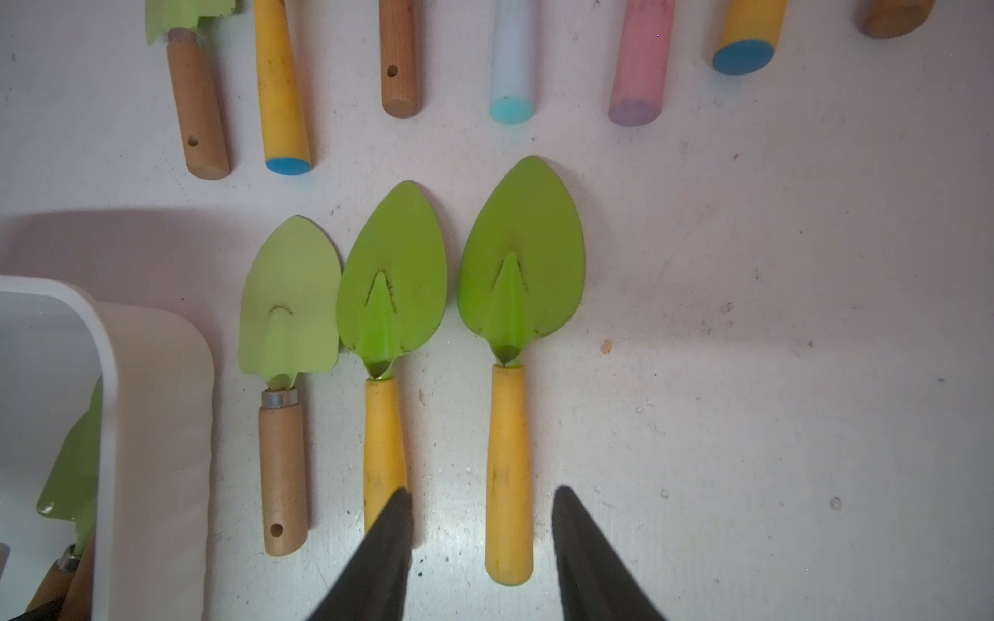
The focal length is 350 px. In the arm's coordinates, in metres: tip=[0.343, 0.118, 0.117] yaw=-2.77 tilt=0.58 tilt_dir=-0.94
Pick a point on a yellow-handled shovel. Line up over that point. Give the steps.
Yellow-handled shovel: pixel (508, 456)
Going straight down, the gripper lands at: (507, 435)
Gap right in the picture ≈ 0.000 m
Gap up in the picture ≈ -0.010 m
Picture right, in the arm's axes = (cos(yaw), sin(yaw)) = (cos(-2.77), sin(-2.77)) = (-0.932, -0.363)
Picture up, in the arm's axes = (-sin(yaw), cos(yaw)) = (0.363, -0.932)
Move = gap right × picture right + gap up × picture up = 0.000 × (-0.932, -0.363) + (-0.010) × (0.363, -0.932) = (-0.004, 0.009) m
New position = tip + move = (0.343, 0.118) + (-0.004, 0.009) = (0.339, 0.127) m
Length of the move = √((-0.004)² + 0.009²) = 0.010 m
Lined up before the move (within 0.02 m)? 0.010 < 0.02, so yes
